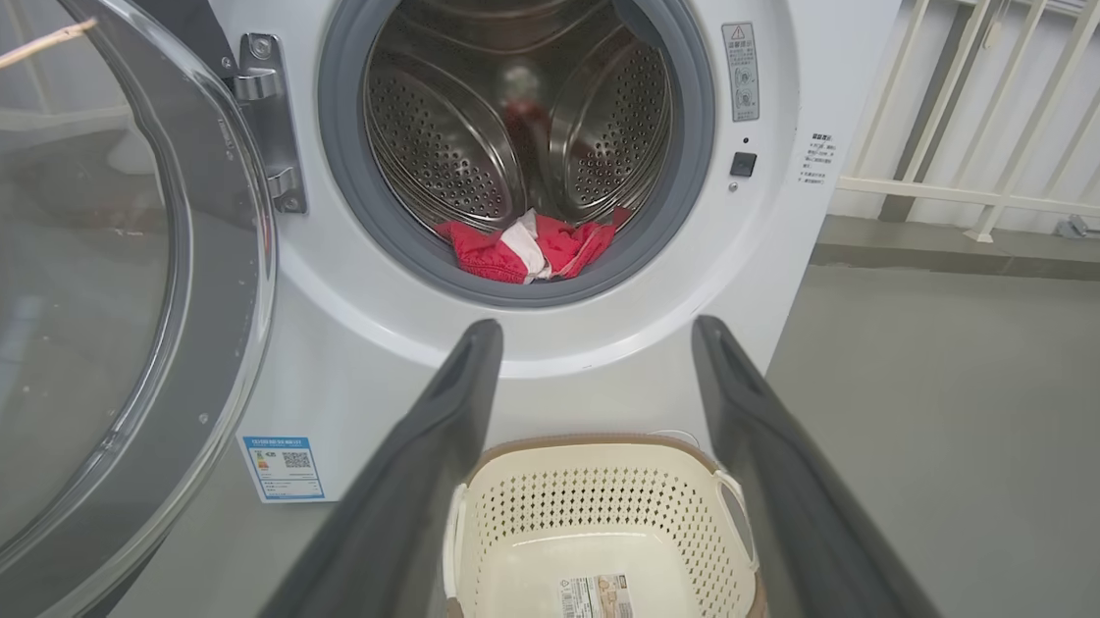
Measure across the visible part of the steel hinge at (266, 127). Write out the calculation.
True size ≈ 13.9 cm
Edges: (250, 34), (281, 211)
Size in pixels = √((281 - 250)² + (211 - 34)²) = 180 px
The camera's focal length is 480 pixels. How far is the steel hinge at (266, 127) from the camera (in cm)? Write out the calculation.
Distance = focal length × true size / size in pixels = 480 × 13.9 / 180 = 37.1 cm
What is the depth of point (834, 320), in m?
1.188
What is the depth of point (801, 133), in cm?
43.0
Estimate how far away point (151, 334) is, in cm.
28.0
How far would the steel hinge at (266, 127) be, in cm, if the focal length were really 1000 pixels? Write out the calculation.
Distance = focal length × true size / size in pixels = 1000 × 13.9 / 180 = 77.2 cm
